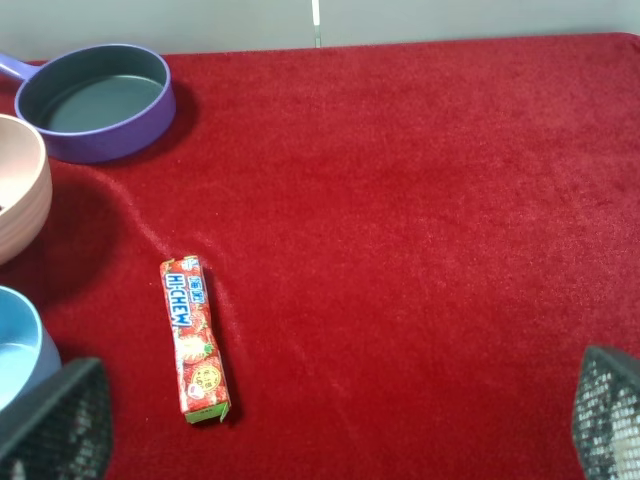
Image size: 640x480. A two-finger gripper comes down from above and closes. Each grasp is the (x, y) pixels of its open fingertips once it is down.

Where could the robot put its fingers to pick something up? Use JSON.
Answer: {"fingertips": [[160, 347], [230, 327]]}

